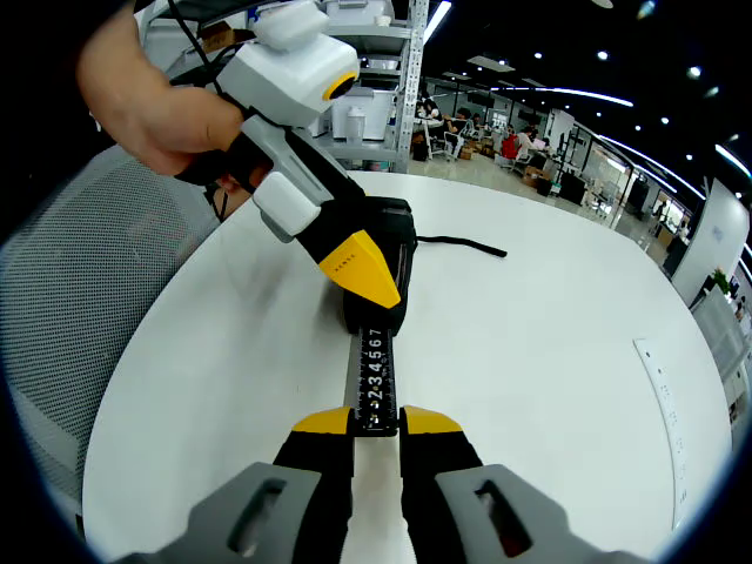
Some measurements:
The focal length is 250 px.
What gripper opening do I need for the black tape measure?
20 mm

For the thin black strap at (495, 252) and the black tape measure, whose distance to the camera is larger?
the thin black strap

